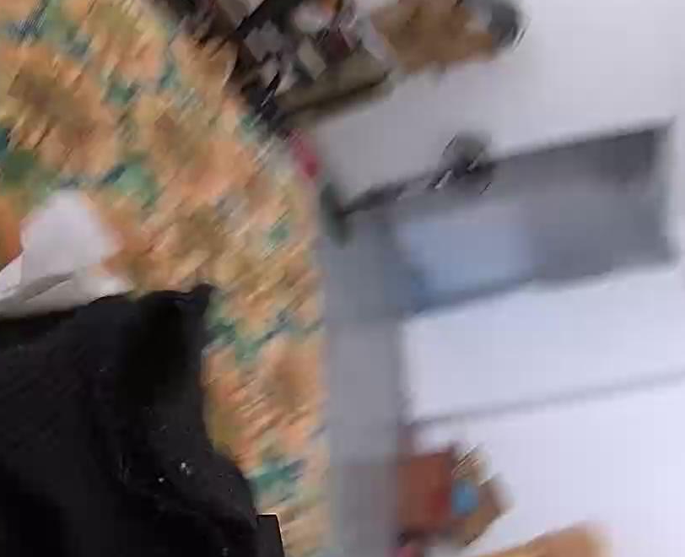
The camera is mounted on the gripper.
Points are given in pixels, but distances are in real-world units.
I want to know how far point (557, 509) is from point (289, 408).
roughly 305.6 centimetres
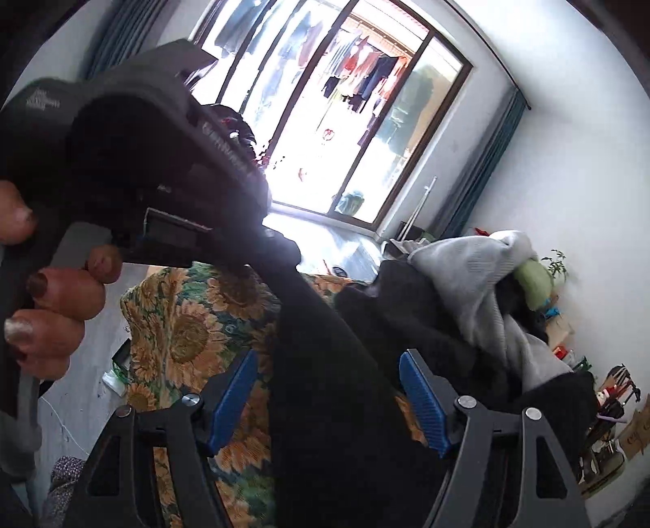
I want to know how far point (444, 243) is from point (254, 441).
roughly 36.2 centimetres
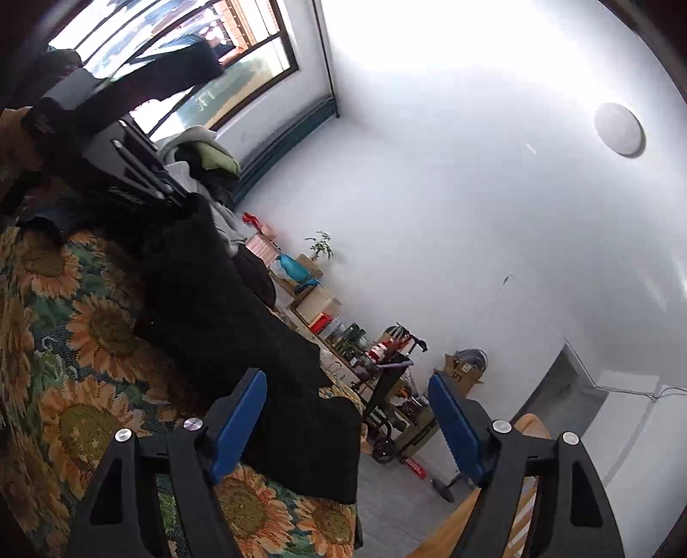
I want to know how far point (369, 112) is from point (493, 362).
roughly 326.0 centimetres
